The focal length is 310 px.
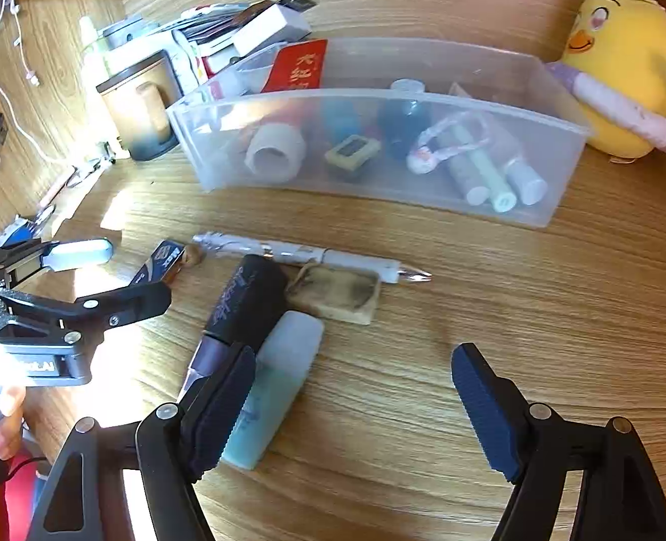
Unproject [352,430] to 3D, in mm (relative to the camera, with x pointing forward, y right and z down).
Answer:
(114, 7, 64)

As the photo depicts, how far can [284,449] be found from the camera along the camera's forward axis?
0.368 feet

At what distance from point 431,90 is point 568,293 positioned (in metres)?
0.221

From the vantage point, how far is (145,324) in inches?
6.40

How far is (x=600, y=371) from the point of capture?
0.102 m

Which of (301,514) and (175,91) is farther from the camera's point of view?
(175,91)

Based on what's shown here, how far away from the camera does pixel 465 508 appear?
0.278 feet

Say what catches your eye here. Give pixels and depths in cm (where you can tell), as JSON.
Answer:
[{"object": "pale blue bottle", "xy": [277, 388], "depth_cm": 11.8}, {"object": "clear plastic bin", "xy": [555, 136]}, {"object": "worn eraser", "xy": [340, 295], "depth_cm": 14.3}, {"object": "white pen", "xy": [317, 257], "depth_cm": 15.9}, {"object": "blue Max box", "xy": [163, 259], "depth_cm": 18.2}, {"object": "yellow plush chick", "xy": [630, 65]}]

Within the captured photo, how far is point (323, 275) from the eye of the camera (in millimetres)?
151

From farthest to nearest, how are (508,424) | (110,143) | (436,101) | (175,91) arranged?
(110,143) → (175,91) → (436,101) → (508,424)

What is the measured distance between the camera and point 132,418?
12.6 centimetres

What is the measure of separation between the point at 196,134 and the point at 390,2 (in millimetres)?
282

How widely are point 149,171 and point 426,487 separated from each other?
0.360 meters

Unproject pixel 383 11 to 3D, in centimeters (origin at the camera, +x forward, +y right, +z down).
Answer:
(27.5, 5.4, -31.0)

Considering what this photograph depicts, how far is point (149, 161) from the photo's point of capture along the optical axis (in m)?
0.304

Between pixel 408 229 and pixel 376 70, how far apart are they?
0.183 meters

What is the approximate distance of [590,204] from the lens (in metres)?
0.166

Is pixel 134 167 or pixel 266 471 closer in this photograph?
pixel 266 471
